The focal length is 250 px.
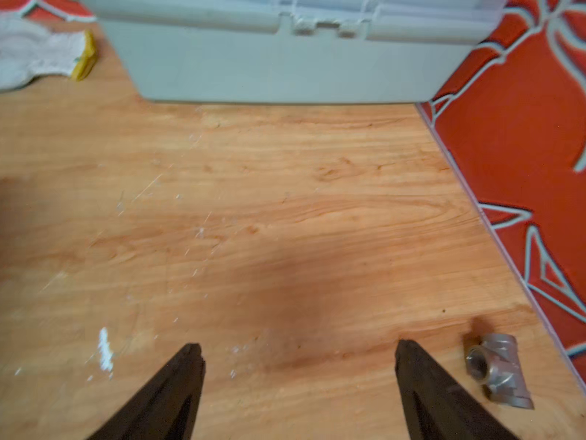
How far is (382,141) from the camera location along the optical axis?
32.2 centimetres

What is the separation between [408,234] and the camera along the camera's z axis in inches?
10.30

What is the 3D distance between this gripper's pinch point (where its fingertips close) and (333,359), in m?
0.119

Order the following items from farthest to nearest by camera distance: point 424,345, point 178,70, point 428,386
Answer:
point 178,70
point 424,345
point 428,386

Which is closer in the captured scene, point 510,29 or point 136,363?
point 136,363

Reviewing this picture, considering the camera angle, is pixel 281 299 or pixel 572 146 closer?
pixel 281 299

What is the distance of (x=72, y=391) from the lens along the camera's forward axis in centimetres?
16.9

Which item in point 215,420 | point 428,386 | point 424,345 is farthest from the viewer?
point 424,345

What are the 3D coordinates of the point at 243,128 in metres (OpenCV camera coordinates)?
(-0.060, -0.104, 0.299)

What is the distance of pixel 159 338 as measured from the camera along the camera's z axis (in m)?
0.189

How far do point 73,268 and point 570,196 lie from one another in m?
0.472

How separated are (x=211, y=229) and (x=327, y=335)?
13.5cm

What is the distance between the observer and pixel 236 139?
289 millimetres

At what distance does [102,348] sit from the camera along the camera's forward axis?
0.595ft

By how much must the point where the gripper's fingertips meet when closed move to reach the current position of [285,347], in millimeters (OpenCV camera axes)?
(-9, 45, 101)

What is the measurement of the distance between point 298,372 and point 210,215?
14.9cm

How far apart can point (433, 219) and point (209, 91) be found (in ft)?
0.961

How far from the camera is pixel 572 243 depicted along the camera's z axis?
0.826ft

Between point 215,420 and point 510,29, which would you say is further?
point 510,29

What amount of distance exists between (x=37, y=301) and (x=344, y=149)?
313 mm

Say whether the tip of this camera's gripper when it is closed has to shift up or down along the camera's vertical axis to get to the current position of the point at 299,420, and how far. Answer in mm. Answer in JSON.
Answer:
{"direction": "down", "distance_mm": 83}

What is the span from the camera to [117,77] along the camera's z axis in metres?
0.311

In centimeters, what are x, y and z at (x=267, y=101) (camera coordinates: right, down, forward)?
(-3.3, -14.2, 31.2)

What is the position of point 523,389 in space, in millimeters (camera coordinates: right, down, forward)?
(173, 118, 182)

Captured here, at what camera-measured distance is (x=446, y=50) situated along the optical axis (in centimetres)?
29.0

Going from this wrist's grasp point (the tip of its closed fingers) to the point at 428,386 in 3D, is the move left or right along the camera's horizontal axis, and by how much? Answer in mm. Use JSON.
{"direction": "right", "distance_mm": 38}

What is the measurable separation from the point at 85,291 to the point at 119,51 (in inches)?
8.11
